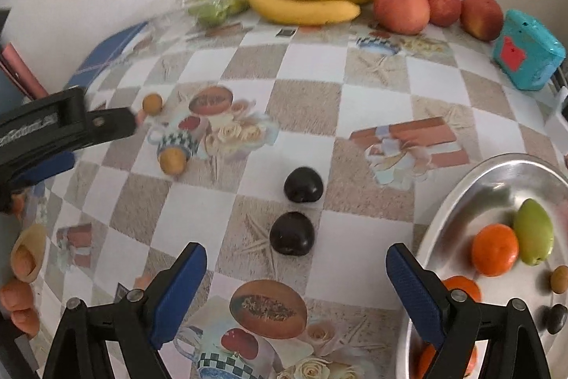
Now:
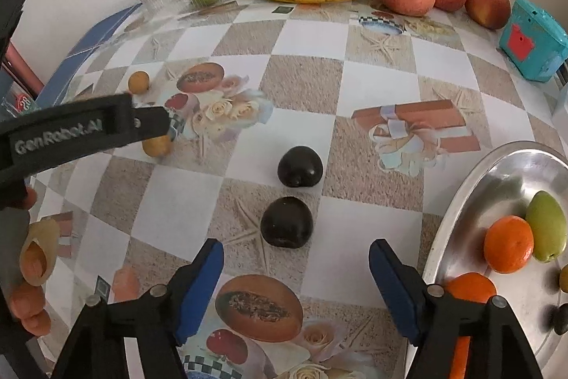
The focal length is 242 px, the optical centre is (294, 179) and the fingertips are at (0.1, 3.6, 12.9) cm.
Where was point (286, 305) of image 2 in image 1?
[292, 306]
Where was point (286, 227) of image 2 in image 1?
[292, 238]
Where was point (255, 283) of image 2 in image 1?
[265, 287]
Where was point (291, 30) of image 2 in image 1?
[294, 54]
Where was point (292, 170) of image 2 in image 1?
[297, 188]
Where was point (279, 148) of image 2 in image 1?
[285, 169]
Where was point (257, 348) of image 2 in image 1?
[267, 344]
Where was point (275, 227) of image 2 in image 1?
[282, 238]
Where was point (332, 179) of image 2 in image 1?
[332, 194]
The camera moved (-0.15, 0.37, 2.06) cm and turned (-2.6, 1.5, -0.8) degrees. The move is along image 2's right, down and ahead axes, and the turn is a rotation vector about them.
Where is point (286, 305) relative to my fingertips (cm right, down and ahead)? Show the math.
Same point in image 1: (292, 306)
Lens distortion: too large to triangulate
Estimated depth ≈ 12.4 cm
Right of the camera ≈ -0.4 cm
Down from the camera ≈ 7.1 cm
From the fingertips = (right, down, depth) - fingertips = (-0.4, 7.1, 12.4) - (0.1, 3.6, 12.9) = (-0.5, 3.5, -0.5) cm
Would closing now pinch that exact spot? no
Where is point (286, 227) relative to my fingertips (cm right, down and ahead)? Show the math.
Same point in image 1: (292, 238)
Lens distortion: small
Corrected for the turn = (292, 238) rotated by (2.6, -1.5, 0.8) degrees = (285, 226)
Parallax in x = 285 - 286 = -1 px, too small to triangulate
Estimated depth ≈ 12.2 cm
Right of the camera = (x - centre x) * depth / focal length = (286 - 294) * 12.2 / 242 = -0.4 cm
Down from the camera = (y - centre y) * depth / focal length = (227 - 179) * 12.2 / 242 = 2.4 cm
From the fingertips = (right, down, depth) - fingertips = (-0.4, 2.4, 12.2) - (0.1, 3.6, 12.9) = (-0.5, -1.2, -0.7) cm
Would closing now pinch that exact spot? maybe
